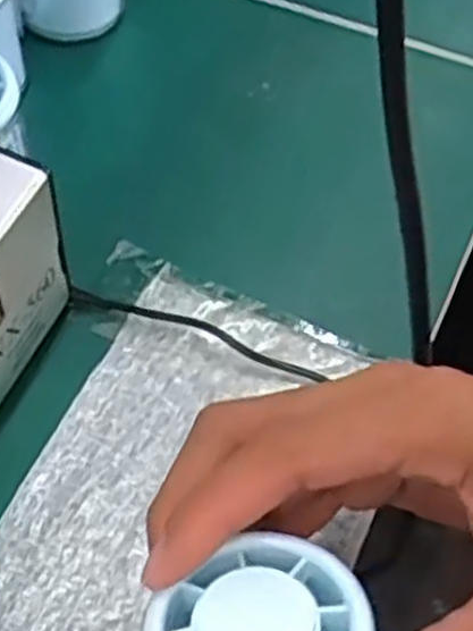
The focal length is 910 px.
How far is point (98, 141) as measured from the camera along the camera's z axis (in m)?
0.453

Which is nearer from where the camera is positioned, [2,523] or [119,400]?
[2,523]

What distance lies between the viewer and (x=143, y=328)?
369 mm

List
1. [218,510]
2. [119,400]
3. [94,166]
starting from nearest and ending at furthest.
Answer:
1. [218,510]
2. [119,400]
3. [94,166]

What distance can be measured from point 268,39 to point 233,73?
0.081ft

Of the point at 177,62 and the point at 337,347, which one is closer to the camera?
the point at 337,347

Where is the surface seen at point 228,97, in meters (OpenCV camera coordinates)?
(-0.004, -0.101, 0.445)

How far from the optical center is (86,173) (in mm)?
458

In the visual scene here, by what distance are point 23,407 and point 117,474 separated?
0.165ft

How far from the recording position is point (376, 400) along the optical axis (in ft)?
0.806

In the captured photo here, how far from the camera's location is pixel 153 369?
358mm

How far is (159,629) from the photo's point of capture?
0.223m

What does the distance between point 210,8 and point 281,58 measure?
58 mm

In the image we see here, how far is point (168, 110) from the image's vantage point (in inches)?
17.87

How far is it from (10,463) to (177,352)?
0.257ft

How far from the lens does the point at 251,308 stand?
376mm

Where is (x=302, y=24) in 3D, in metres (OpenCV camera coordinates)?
(0.031, -0.139, 0.464)

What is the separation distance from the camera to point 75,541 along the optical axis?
0.316 m

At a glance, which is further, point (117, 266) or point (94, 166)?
point (94, 166)

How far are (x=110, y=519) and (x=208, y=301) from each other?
0.336 feet

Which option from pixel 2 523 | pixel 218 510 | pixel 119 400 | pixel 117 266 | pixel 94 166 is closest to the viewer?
pixel 218 510

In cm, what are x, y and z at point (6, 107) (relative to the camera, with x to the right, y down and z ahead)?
(-9.0, -8.0, 36.1)

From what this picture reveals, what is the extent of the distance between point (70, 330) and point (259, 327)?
3.02 inches
